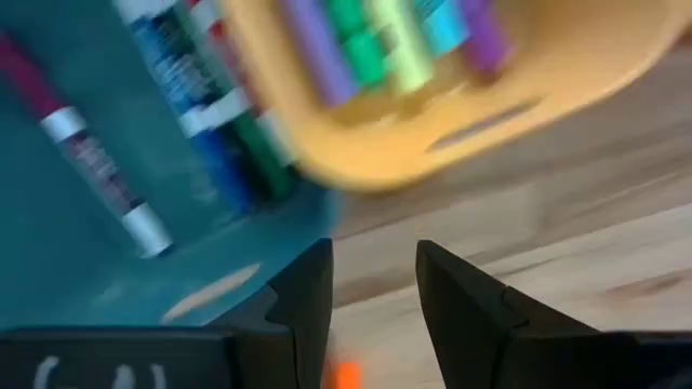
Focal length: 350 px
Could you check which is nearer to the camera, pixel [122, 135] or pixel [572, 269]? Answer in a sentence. Pixel [122, 135] sits closer.
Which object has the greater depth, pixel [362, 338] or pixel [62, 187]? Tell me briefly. Farther: pixel [362, 338]
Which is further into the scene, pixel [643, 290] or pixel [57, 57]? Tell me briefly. Looks like pixel [643, 290].
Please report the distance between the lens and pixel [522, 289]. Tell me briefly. 25.3 centimeters from the camera.
